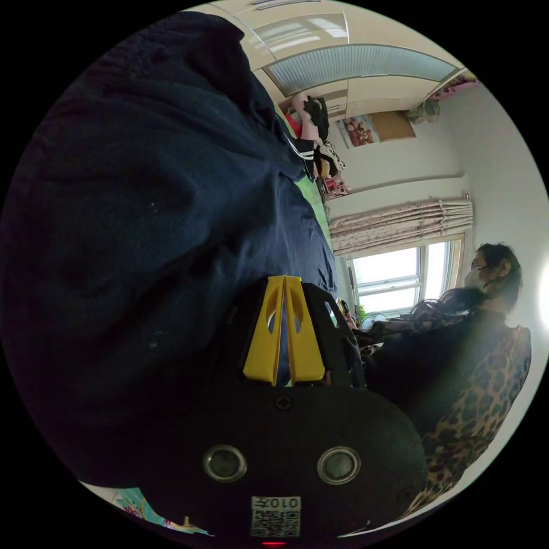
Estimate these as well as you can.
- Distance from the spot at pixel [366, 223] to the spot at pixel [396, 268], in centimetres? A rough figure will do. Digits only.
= 166
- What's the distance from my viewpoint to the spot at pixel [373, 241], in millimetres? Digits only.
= 2433
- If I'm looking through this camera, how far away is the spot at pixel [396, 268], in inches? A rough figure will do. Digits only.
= 121
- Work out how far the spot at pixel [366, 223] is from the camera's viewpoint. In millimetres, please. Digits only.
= 2263
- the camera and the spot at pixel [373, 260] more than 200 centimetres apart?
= Yes
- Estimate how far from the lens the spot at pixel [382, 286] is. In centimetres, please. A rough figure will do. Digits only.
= 331
